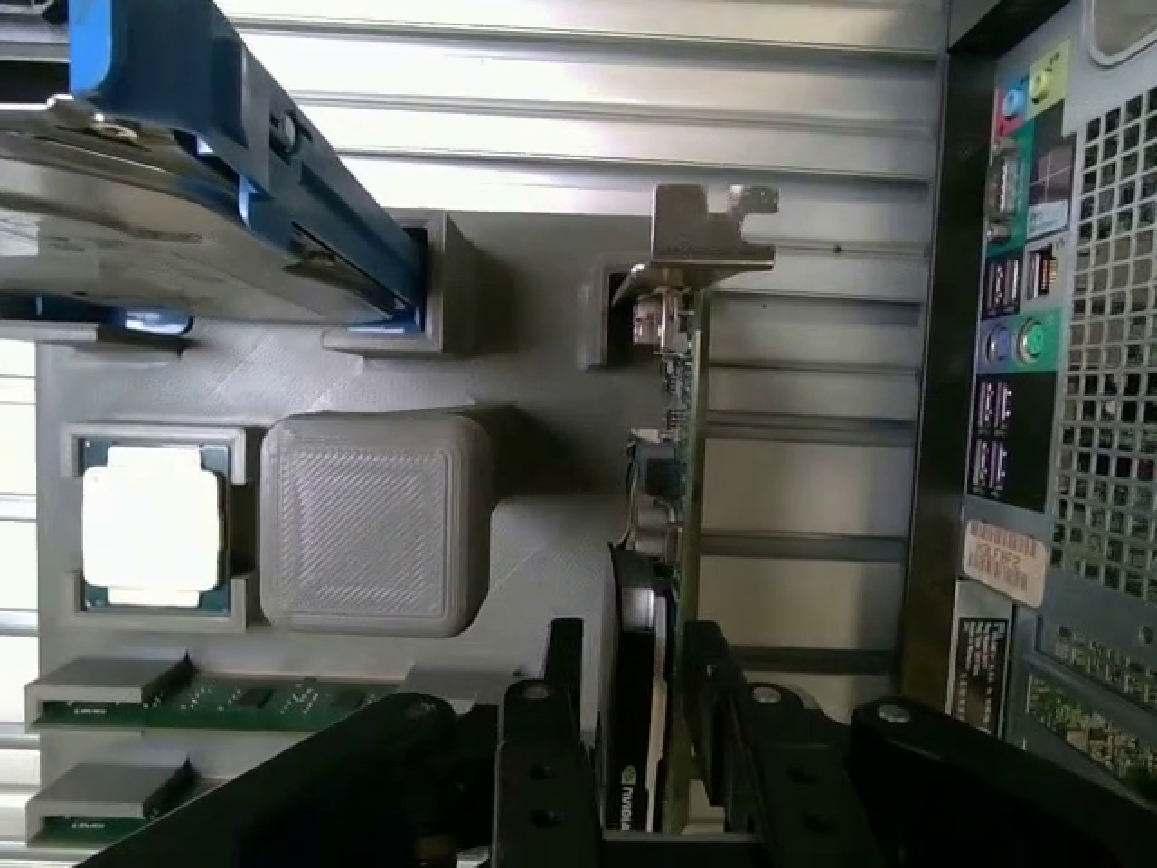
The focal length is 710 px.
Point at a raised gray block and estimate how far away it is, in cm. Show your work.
Pixel: (371, 525)
Endpoints: (261, 521), (489, 525)
Apparent size = √((489 - 261)² + (525 - 521)²) = 228 px
Physical size ≈ 2.9 cm
Depth = focal length × physical size / apparent size = 710 × 2.9 / 228 = 9.0 cm
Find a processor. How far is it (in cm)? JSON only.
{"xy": [156, 525], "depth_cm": 21.7}
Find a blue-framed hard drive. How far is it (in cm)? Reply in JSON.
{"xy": [163, 199], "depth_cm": 9.7}
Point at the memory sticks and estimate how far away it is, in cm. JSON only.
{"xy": [272, 702], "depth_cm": 22.2}
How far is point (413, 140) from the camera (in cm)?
23.3
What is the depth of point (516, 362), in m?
0.228
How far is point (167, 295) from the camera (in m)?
0.186
